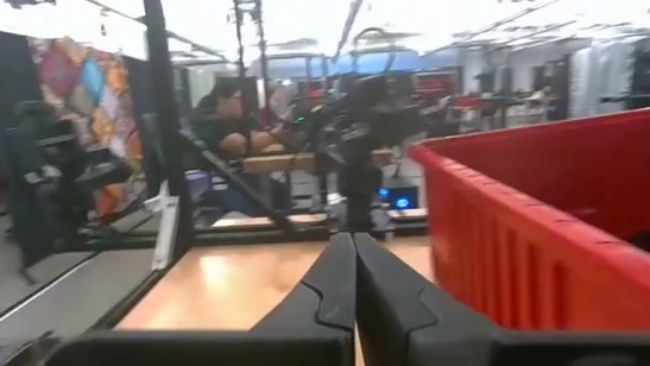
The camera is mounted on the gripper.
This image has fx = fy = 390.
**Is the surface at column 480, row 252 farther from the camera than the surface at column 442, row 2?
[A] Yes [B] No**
[B] No

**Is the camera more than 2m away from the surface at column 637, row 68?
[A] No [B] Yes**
[B] Yes

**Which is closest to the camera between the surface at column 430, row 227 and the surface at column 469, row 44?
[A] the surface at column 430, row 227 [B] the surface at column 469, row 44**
[A] the surface at column 430, row 227

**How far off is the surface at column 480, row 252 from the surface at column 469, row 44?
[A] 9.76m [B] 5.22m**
[B] 5.22m

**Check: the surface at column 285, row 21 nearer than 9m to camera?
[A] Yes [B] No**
[A] Yes

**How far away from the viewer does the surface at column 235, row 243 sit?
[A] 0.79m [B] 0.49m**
[A] 0.79m

